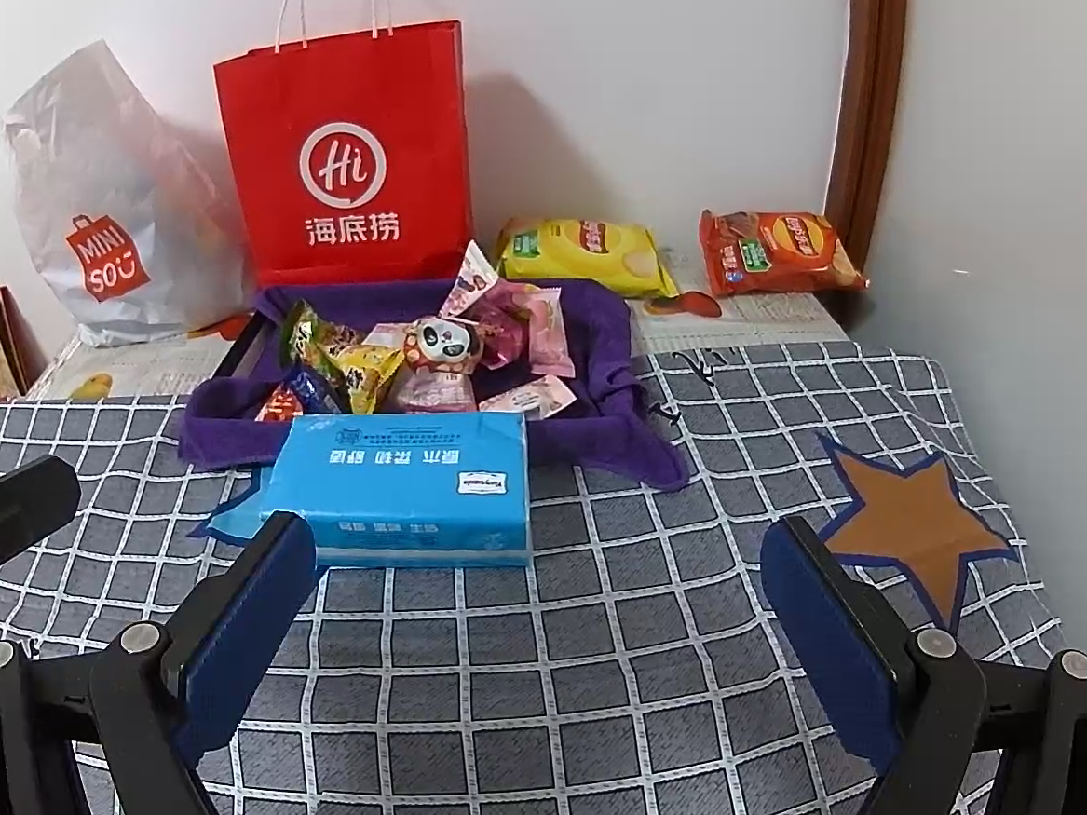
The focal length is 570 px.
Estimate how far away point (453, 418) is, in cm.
35.0
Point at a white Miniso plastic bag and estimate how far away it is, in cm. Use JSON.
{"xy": [131, 232], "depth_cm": 44.7}
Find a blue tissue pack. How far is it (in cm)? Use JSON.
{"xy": [411, 489], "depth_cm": 30.7}
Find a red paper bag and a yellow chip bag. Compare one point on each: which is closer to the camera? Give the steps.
Red paper bag: at (343, 131), depth ~ 46.5 cm
Yellow chip bag: at (612, 253), depth ~ 58.6 cm
Compare the depths: 46.5 < 58.6
Answer: red paper bag
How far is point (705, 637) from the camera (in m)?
0.285
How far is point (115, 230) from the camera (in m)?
0.441
